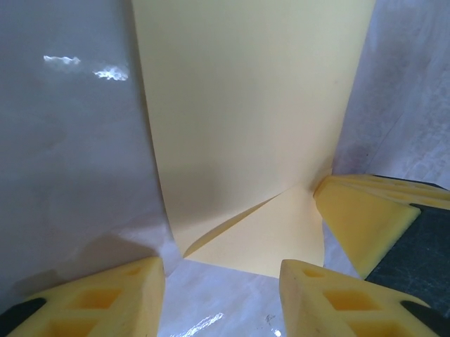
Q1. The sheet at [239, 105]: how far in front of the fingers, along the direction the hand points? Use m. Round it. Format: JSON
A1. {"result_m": 0.02}

